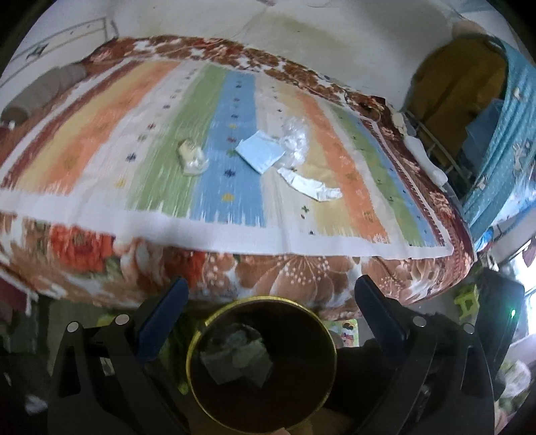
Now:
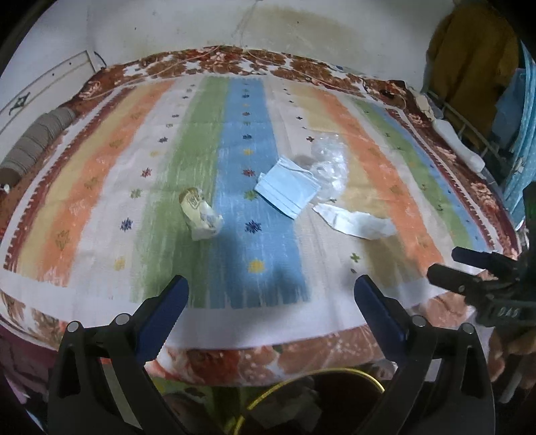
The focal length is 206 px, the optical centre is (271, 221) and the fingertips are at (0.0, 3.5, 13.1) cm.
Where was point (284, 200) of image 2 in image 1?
[256, 159]
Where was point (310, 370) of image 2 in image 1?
[261, 289]
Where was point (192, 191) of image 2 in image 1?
[190, 139]
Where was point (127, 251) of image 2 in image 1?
[129, 175]
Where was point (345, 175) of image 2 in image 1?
[305, 150]
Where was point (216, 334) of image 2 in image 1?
[190, 237]
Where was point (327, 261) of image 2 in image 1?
[282, 205]
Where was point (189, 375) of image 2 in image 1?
[159, 275]
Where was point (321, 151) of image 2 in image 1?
[289, 128]
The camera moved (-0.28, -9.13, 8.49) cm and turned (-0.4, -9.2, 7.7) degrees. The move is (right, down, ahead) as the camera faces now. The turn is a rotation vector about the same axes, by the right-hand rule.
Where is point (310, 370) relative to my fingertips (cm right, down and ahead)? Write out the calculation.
Match in image 1: (261, 289)
Lens distortion: too large to triangulate
Depth ≈ 20.3 cm
Right of the camera ≈ 4.9 cm
Down from the camera ≈ 18.5 cm
Offset = (right, down, depth) - fingertips = (4.9, 18.5, 20.3) - (0.0, 3.5, 13.1) = (4.9, 15.0, 7.2) cm
Would the fingertips close on that exact spot? no
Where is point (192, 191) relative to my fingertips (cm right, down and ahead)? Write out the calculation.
Match in image 1: (190, 139)
Lens distortion: too large to triangulate
Depth ≈ 27.1 cm
Right of the camera ≈ -11.0 cm
Down from the camera ≈ -4.2 cm
Offset = (right, down, depth) - fingertips = (-11.0, -4.2, 27.1) - (0.0, 3.5, 13.1) = (-11.0, -7.7, 14.0) cm
Would the fingertips close on that exact spot? no
